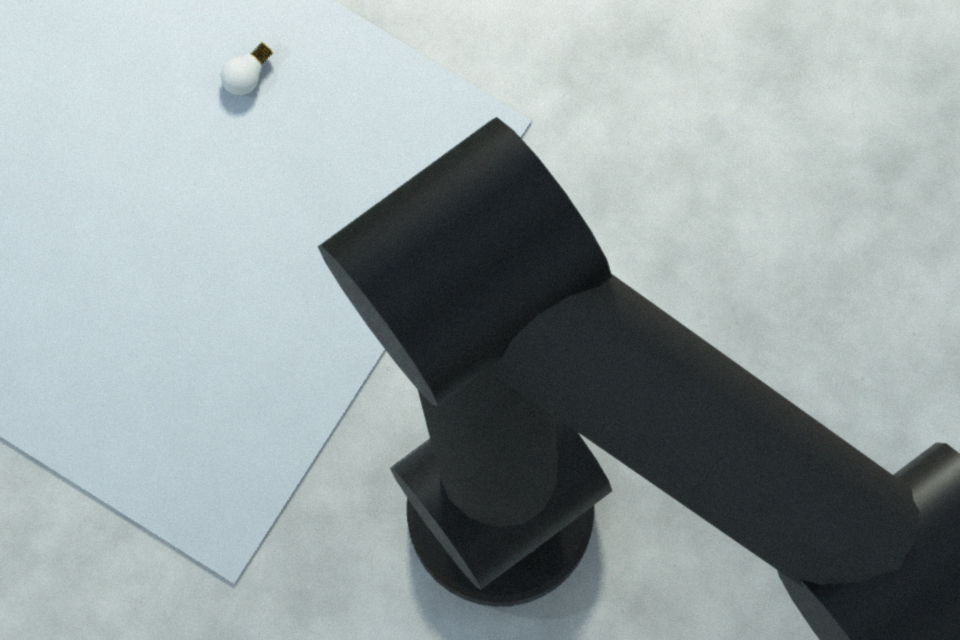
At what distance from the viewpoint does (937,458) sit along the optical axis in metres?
1.773

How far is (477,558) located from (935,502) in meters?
0.480

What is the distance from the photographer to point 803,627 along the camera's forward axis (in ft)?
7.760

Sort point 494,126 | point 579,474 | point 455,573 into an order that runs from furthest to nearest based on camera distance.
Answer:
point 455,573
point 579,474
point 494,126

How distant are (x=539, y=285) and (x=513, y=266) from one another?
17 mm

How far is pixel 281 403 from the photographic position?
7.843 ft

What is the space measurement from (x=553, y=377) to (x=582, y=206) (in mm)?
753

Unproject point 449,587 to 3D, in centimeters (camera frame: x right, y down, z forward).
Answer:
(-2.0, 17.2, 234.0)

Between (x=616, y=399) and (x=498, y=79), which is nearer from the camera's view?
(x=616, y=399)

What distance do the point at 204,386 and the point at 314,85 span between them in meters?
0.216

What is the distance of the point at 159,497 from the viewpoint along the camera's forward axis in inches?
93.68

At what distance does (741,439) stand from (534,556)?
2.133 feet

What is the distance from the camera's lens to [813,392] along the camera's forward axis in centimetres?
239.3

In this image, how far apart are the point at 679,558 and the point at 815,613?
59.5 centimetres

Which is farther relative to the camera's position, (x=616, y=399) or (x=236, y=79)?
(x=236, y=79)

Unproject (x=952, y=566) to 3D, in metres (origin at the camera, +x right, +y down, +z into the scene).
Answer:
(0.226, 0.118, 1.742)

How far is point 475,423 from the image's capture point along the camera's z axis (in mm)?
1865

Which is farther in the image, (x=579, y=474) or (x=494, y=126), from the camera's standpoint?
(x=579, y=474)

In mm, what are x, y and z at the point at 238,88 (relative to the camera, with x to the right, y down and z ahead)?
(-160, -153, 2409)

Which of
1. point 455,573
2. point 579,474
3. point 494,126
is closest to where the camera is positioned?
point 494,126

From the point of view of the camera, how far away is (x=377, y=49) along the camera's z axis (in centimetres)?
243.4

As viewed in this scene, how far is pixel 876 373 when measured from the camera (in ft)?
7.860

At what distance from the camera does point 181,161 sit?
7.941 feet
